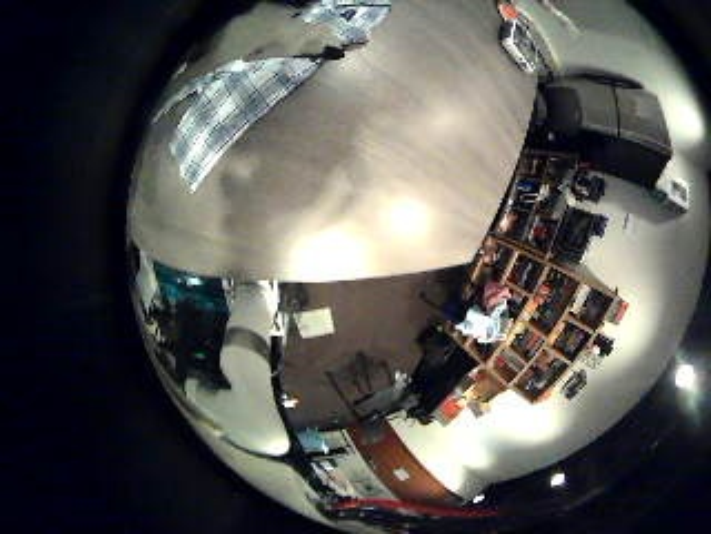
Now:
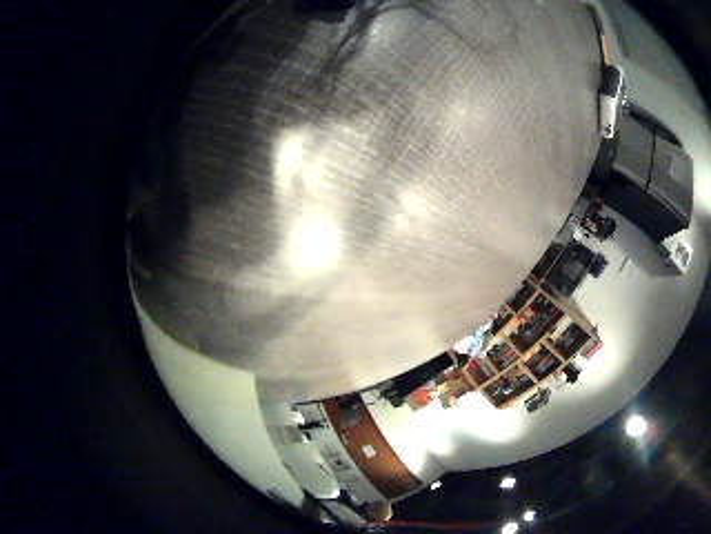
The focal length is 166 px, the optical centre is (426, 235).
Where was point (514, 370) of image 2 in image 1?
[543, 356]
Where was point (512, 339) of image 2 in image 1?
[533, 323]
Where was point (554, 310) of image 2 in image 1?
[568, 281]
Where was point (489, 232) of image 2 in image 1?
[413, 89]
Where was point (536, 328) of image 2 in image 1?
[555, 305]
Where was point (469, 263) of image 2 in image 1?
[407, 105]
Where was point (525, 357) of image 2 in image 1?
[551, 338]
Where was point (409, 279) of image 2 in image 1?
[370, 95]
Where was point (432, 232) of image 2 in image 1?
[377, 75]
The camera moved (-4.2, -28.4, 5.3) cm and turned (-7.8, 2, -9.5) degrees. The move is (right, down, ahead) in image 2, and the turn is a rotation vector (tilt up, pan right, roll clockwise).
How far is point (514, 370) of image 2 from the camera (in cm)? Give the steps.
Match in image 1: (543, 356)
Lens distortion: too large to triangulate
Depth ≈ 146.4 cm
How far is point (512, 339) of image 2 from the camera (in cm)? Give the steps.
Match in image 1: (533, 323)
Lens distortion: too large to triangulate
Depth ≈ 161.5 cm
